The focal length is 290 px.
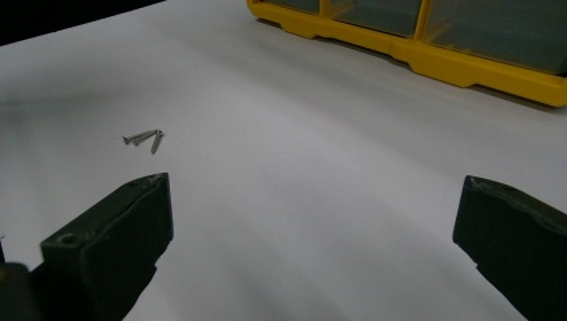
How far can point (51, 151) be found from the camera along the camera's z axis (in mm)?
254

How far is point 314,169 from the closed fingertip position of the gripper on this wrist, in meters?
0.097

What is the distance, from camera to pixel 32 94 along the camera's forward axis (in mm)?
334

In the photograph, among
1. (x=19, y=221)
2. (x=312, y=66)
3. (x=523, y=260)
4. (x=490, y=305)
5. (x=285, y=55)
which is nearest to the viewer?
(x=523, y=260)

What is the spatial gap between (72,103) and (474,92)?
1.310ft

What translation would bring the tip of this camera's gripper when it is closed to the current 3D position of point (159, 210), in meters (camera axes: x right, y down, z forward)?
(-0.043, 0.007, -0.033)

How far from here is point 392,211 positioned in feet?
0.580

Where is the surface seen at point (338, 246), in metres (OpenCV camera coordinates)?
(0.031, 0.049, 0.163)

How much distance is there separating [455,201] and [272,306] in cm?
12.5

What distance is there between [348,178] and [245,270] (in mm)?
91

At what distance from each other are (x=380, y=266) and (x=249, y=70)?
25.1cm

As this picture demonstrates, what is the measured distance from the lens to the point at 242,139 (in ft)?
0.788

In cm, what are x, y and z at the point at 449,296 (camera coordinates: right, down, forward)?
(8.0, 6.6, 13.9)

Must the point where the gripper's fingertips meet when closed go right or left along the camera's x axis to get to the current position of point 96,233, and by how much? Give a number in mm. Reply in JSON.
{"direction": "left", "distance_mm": 46}

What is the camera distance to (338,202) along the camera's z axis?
185 millimetres

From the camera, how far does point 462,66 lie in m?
0.254

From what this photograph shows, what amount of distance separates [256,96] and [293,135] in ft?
0.238

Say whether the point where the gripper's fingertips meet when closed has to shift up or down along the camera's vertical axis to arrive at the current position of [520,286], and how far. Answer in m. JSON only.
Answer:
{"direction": "down", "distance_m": 0.025}

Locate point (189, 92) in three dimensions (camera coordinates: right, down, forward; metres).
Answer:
(-0.098, -0.070, 0.303)

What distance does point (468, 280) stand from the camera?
14.4 cm

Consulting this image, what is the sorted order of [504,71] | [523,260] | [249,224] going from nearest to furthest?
[523,260], [249,224], [504,71]

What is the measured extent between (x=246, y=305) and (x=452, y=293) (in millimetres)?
101

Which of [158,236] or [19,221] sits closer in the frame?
[158,236]

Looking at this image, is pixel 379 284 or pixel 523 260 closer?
pixel 523 260

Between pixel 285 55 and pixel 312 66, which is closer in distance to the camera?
pixel 312 66

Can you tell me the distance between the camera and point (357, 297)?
5.64 inches

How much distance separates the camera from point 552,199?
17.1 cm
